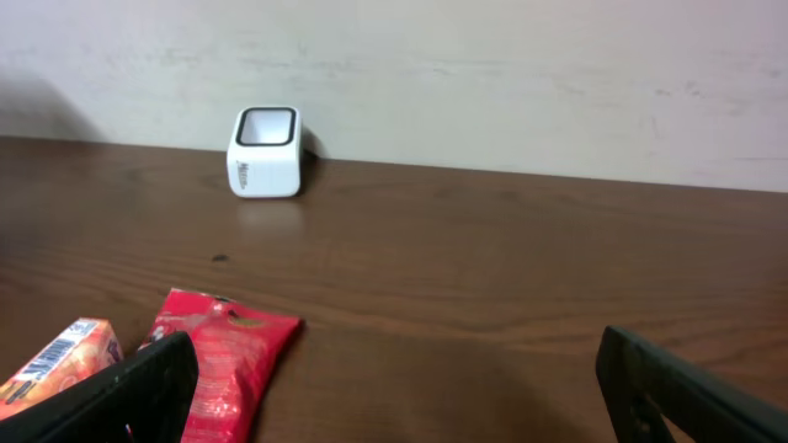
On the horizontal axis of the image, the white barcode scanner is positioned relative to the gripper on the left.
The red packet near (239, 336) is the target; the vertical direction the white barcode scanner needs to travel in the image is down.
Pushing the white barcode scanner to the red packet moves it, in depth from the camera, closer
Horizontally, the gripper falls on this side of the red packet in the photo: right
